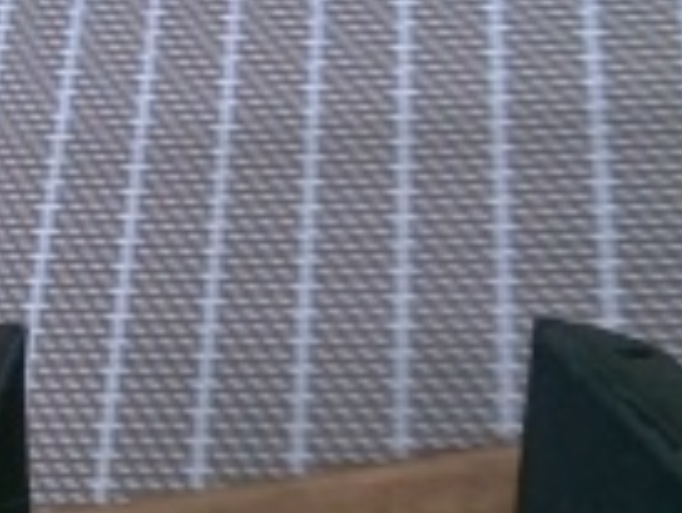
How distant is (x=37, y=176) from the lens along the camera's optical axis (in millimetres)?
158

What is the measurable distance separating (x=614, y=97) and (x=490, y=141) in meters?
0.018

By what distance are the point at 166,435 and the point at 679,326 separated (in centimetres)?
6.6

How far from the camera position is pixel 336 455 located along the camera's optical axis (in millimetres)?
136

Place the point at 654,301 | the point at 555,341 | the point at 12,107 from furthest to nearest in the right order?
1. the point at 12,107
2. the point at 654,301
3. the point at 555,341

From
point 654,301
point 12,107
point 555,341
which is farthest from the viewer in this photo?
point 12,107

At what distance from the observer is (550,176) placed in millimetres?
151

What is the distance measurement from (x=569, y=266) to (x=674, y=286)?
13 mm

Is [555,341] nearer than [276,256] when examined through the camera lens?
Yes

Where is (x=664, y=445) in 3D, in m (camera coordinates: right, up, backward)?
(0.023, -0.014, -0.080)

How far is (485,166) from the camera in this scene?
0.152 meters

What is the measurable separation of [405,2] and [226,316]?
0.181 feet

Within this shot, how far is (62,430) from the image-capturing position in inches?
5.54

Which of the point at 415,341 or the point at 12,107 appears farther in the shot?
the point at 12,107

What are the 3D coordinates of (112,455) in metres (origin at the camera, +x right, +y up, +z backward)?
(-0.030, -0.026, -0.139)

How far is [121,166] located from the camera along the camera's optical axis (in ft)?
0.518

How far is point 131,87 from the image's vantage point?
164 millimetres

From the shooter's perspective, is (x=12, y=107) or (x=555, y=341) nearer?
(x=555, y=341)

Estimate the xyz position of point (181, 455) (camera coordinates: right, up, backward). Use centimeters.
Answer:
(-2.1, -2.6, -13.8)

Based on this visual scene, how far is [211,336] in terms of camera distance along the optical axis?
14.5 centimetres

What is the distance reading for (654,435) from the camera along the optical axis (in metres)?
0.081

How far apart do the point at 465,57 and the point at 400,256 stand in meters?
0.032
